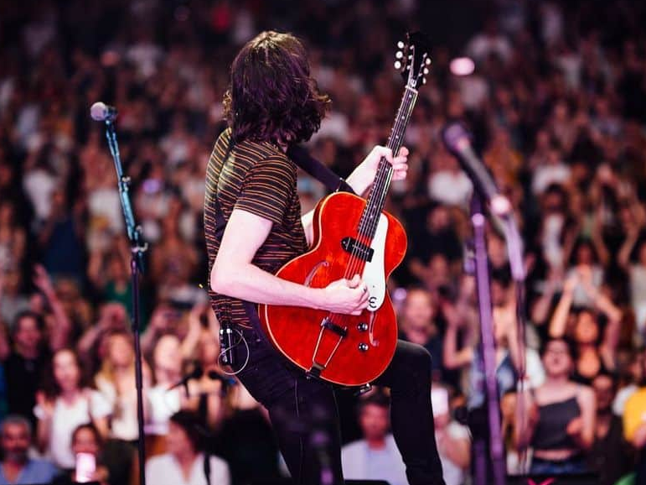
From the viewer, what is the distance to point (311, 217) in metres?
3.83

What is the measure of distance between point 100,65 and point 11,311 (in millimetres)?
4263

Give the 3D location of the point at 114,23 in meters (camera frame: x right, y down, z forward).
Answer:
(-2.65, -2.77, 14.03)

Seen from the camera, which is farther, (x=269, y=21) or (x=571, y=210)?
(x=269, y=21)

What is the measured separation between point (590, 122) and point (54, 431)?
20.9 ft

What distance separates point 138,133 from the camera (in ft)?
37.1

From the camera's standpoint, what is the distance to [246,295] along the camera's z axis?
10.9 feet

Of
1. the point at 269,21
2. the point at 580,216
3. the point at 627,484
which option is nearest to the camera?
the point at 627,484

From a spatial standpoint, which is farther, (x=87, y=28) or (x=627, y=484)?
(x=87, y=28)

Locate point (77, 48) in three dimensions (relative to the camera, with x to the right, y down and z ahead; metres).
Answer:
(-3.02, -2.39, 13.62)

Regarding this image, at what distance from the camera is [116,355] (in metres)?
7.02

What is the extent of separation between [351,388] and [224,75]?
917 cm

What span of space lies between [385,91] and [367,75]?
39.0 inches

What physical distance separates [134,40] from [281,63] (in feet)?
33.2

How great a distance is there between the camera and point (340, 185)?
3.65m

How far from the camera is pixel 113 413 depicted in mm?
6854

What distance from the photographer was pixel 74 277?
9.84 m

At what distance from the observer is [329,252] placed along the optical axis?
351 cm

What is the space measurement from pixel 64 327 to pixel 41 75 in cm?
522

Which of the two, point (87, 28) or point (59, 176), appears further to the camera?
point (87, 28)

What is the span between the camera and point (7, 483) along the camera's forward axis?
6.22 meters

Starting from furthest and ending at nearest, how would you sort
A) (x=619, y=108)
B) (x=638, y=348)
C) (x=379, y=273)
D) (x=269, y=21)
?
(x=269, y=21) → (x=619, y=108) → (x=638, y=348) → (x=379, y=273)

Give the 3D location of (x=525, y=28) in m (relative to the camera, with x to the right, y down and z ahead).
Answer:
(2.38, -2.50, 12.91)
